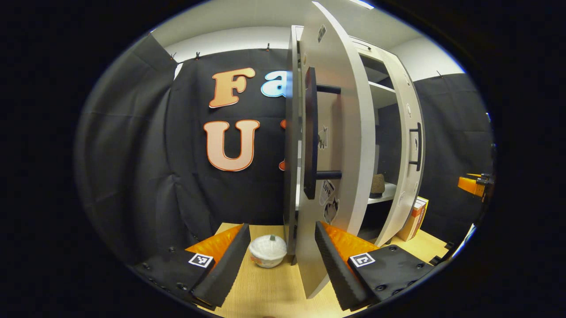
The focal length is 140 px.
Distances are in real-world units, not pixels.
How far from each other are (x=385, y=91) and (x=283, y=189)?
741mm

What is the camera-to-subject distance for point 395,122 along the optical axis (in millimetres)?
539

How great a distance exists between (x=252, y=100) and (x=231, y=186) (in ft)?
1.807

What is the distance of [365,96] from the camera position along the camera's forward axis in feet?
0.323

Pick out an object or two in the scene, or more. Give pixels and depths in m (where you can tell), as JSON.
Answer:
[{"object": "white lidded bowl", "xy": [267, 251], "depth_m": 0.402}, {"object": "shoe", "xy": [377, 185]}]

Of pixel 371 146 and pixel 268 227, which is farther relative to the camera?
pixel 268 227

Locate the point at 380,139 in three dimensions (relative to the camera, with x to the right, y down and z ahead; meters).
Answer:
(0.565, -0.147, 0.667)

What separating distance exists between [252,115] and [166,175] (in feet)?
2.030

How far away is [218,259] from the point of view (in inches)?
2.61

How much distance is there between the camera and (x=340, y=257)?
6.8 cm

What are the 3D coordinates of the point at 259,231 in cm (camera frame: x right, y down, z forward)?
(-12.7, 43.9, 69.1)

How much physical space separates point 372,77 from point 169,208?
55.00 inches

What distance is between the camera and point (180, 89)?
0.617m

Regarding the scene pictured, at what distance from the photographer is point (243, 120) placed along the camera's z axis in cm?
70.4

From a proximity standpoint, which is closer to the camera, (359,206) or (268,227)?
(359,206)

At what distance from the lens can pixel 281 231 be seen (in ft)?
2.325

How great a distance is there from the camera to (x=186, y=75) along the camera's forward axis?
616mm
